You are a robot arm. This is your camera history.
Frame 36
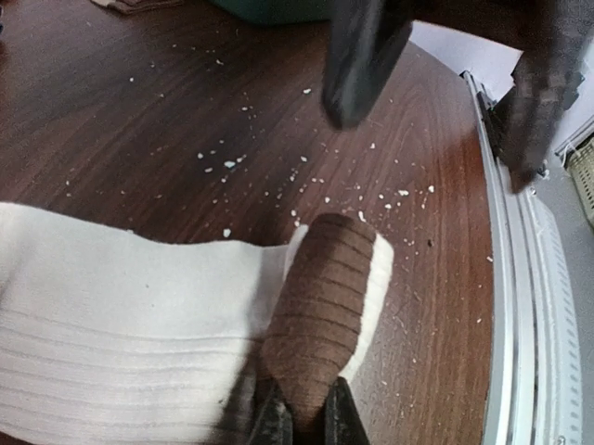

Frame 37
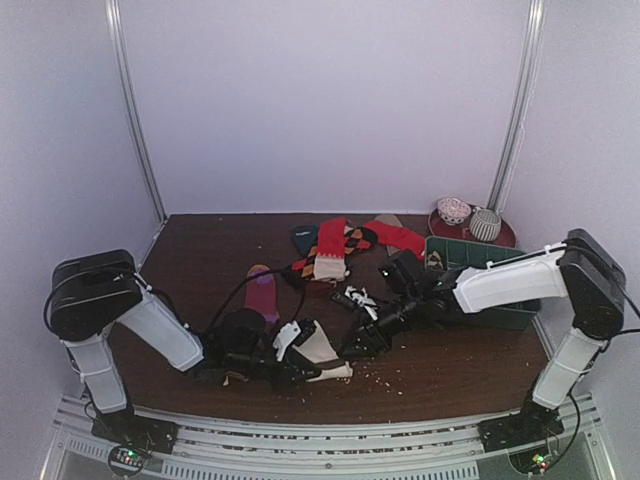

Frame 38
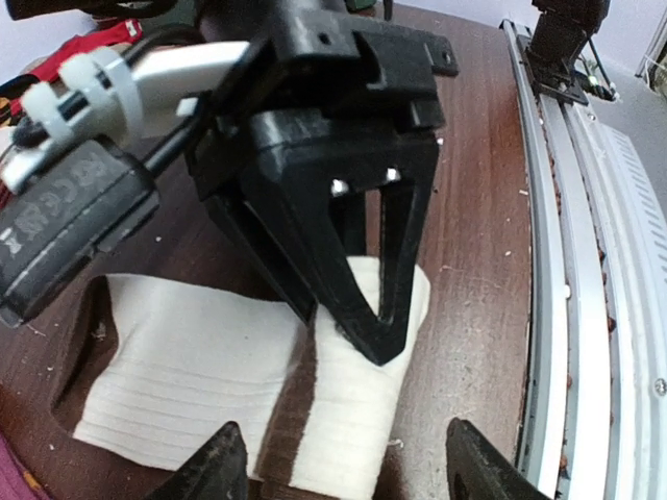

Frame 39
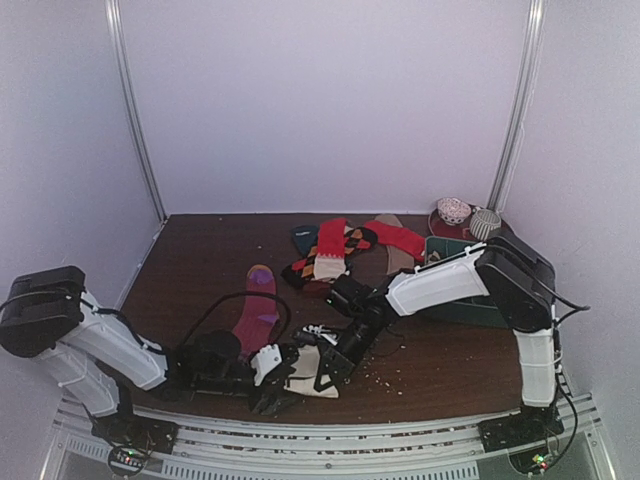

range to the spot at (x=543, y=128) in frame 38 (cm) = 26.2
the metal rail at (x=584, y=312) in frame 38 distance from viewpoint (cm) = 15.7
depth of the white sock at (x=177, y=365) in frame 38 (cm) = 12.9
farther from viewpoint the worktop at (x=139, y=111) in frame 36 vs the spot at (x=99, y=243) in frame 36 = worktop at (x=139, y=111) in frame 36
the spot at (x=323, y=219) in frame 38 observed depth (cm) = 9.1
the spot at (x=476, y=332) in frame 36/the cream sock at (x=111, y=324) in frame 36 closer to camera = cream sock at (x=111, y=324) in frame 36
